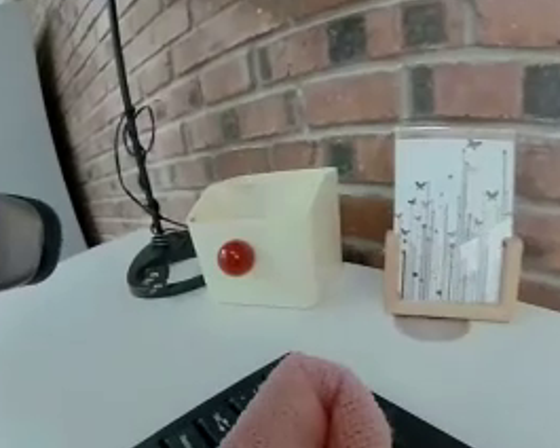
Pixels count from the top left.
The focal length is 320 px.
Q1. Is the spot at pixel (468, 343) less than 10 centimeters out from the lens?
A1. no

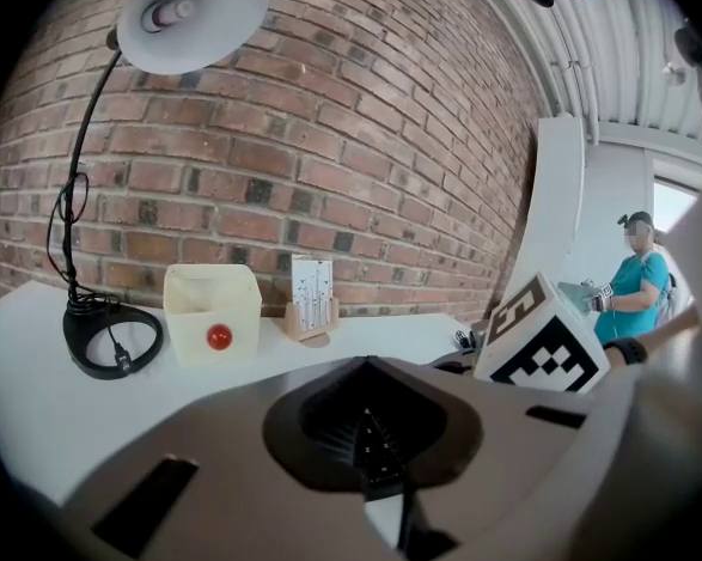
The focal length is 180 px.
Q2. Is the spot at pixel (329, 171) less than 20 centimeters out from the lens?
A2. no

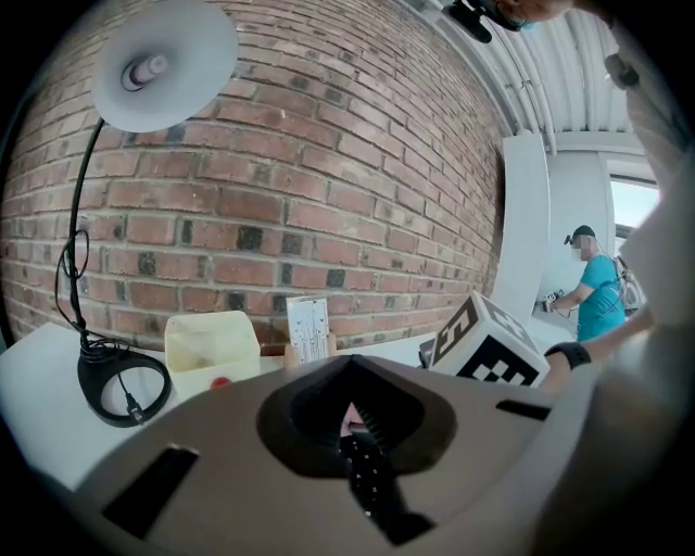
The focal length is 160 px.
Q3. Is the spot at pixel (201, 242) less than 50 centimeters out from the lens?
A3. yes

